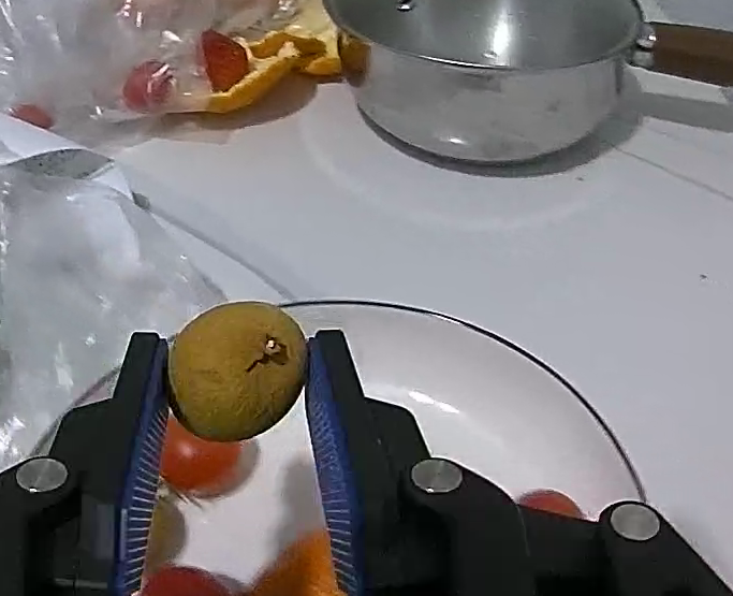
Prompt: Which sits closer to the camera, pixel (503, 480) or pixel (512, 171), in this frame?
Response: pixel (503, 480)

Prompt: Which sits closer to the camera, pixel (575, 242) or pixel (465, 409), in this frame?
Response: pixel (465, 409)

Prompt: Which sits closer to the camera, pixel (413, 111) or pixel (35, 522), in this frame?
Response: pixel (35, 522)

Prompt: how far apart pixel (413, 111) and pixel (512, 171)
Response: 5.9cm

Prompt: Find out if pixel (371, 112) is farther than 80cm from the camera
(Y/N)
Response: N

